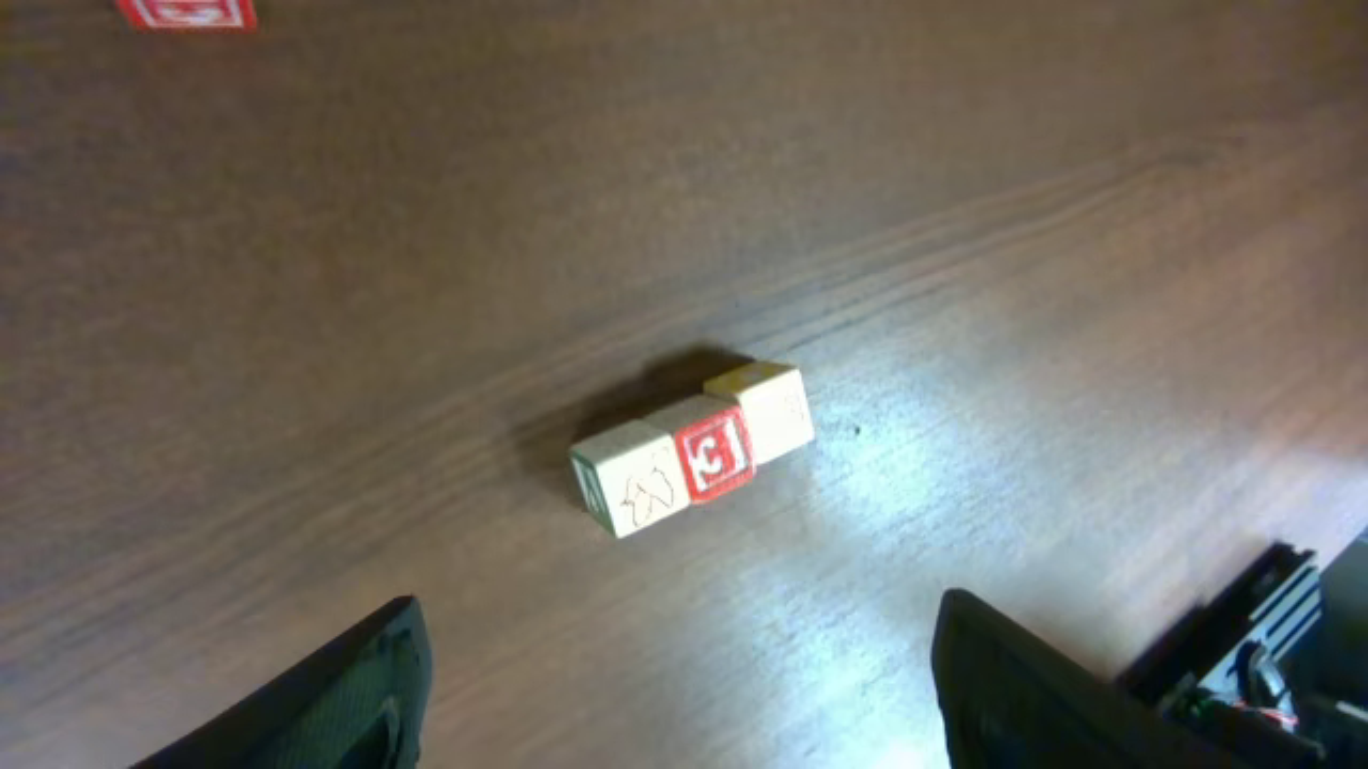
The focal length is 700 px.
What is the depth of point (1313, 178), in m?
0.51
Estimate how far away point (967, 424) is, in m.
0.36
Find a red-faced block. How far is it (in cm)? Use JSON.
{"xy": [706, 424], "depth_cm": 25.5}
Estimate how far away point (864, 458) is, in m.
0.33
